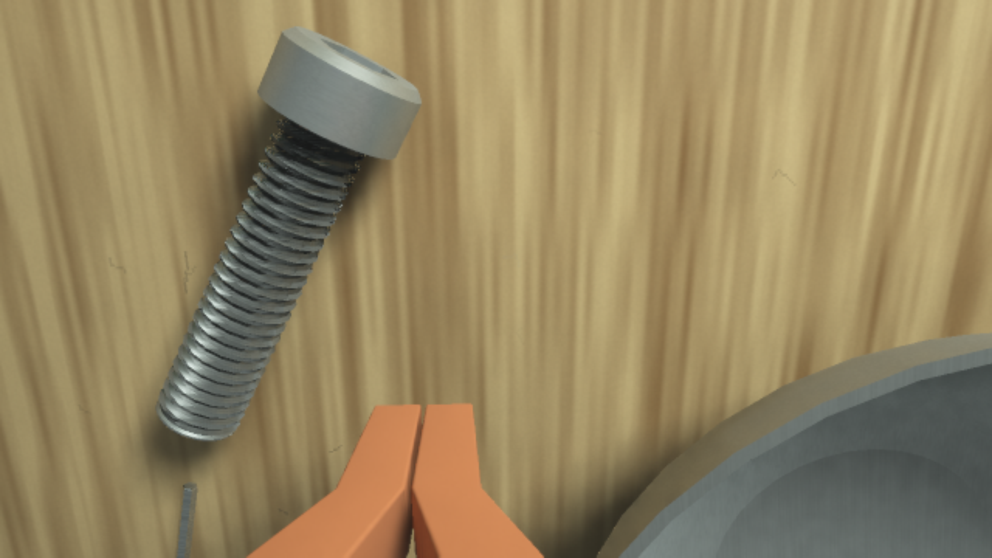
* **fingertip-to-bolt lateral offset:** 1.2in left
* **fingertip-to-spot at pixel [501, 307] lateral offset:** 0.6in right
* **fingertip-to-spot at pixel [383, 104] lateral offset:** 0.3in left
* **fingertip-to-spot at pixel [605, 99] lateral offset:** 1.5in right
